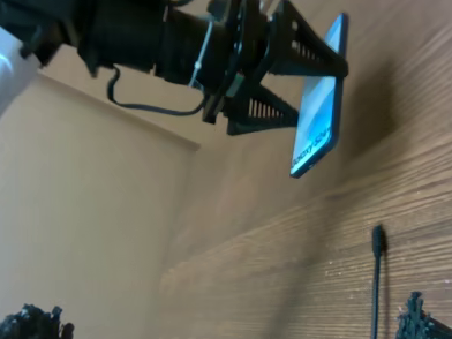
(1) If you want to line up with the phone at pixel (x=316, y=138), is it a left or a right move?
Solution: right
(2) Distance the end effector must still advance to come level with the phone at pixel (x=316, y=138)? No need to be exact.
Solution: 236 millimeters
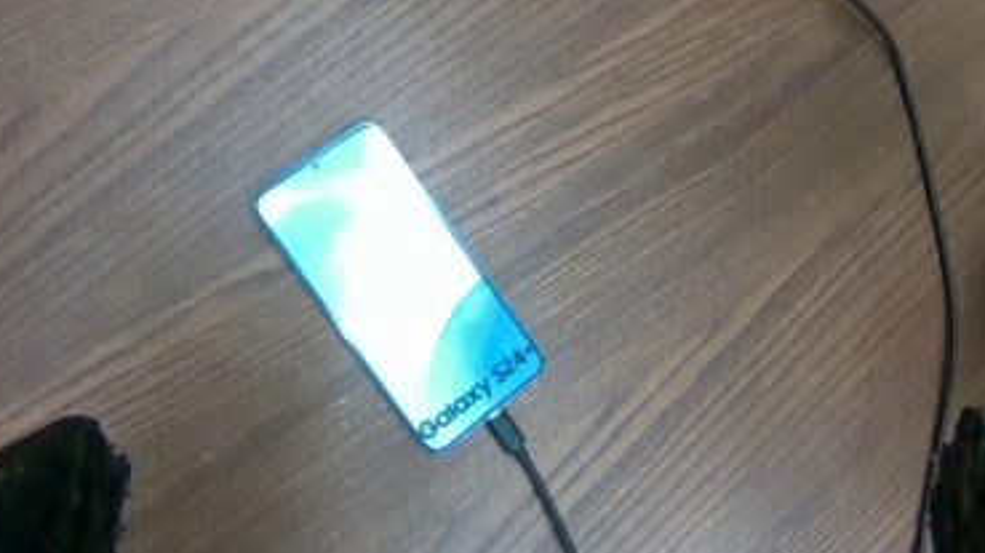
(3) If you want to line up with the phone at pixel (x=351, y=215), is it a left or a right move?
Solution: left
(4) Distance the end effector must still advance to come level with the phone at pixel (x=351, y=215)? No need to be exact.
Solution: 313 millimeters
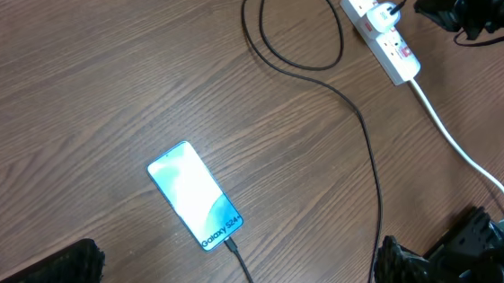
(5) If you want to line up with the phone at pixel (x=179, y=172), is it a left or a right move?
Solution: left
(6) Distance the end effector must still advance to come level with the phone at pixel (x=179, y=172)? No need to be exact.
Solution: 313 millimeters
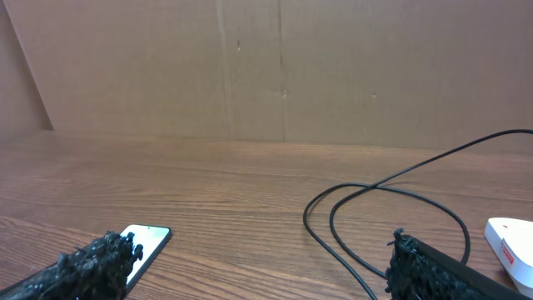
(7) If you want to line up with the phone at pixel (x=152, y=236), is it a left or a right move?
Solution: left
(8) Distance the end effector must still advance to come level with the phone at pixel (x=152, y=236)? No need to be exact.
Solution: 220 millimeters
